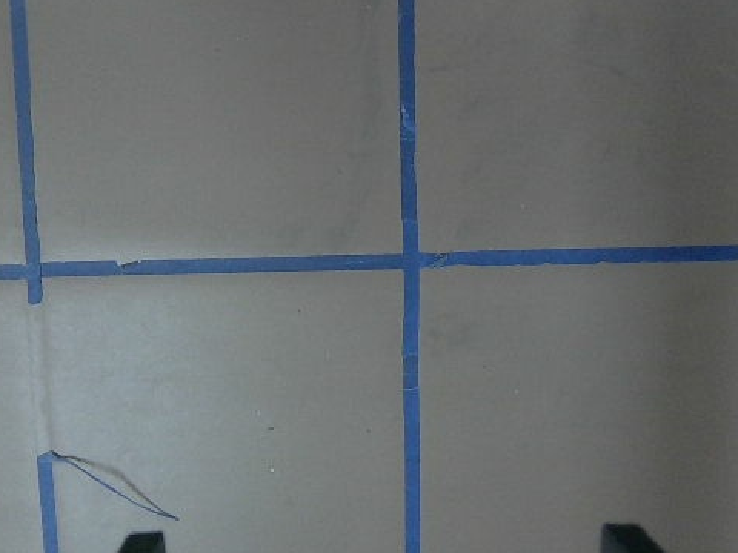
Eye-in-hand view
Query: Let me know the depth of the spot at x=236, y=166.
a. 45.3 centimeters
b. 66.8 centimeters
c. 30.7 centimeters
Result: a. 45.3 centimeters
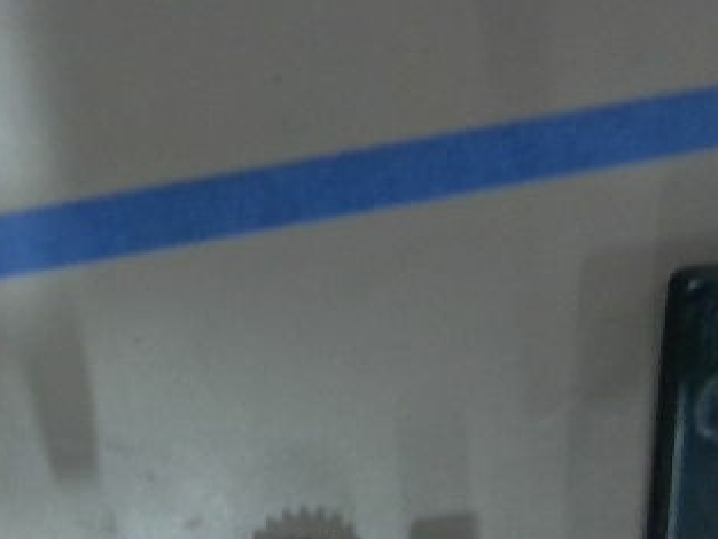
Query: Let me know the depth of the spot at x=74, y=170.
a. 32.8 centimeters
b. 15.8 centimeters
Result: b. 15.8 centimeters
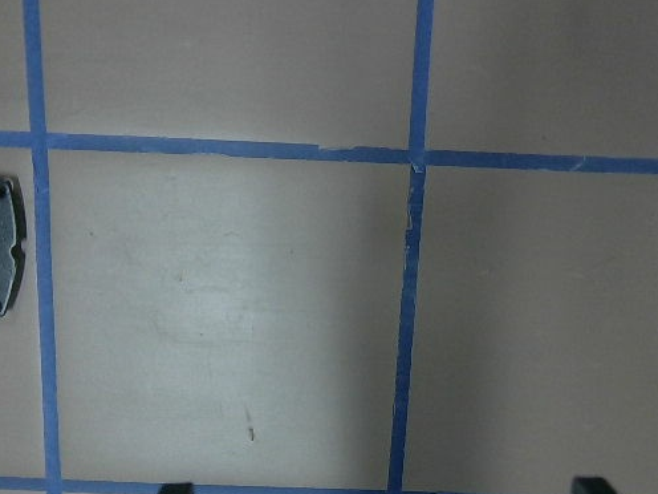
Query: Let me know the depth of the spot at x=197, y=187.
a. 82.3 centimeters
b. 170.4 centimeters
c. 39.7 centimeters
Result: c. 39.7 centimeters
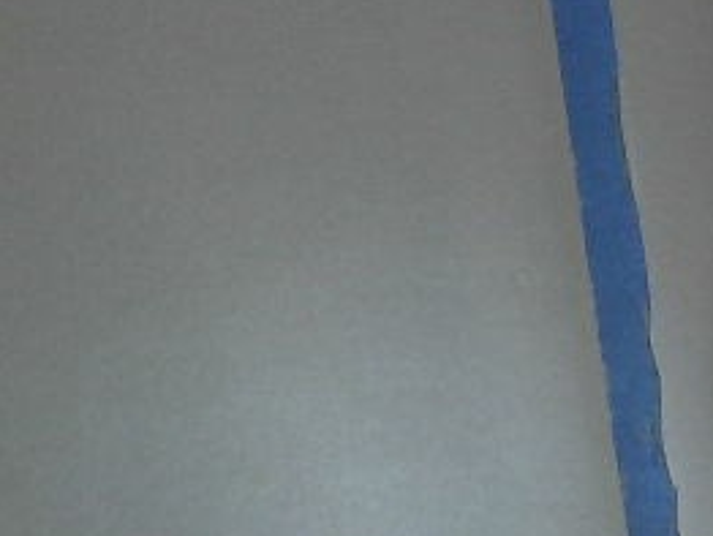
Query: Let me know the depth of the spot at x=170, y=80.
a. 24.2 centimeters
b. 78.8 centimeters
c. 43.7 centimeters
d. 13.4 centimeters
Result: a. 24.2 centimeters
